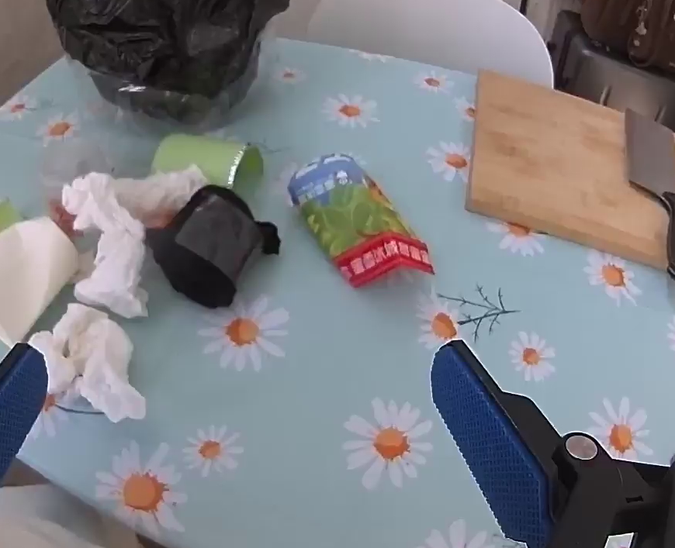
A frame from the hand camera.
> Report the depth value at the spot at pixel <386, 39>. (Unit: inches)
Approx. 26.4 in
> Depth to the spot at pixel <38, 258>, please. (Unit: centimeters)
Approx. 30.5 cm
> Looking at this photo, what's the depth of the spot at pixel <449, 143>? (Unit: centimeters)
Approx. 48.6 cm
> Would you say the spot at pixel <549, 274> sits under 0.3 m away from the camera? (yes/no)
No
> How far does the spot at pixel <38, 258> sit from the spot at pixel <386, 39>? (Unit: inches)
Approx. 23.3 in
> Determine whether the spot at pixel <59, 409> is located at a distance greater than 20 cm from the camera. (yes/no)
Yes
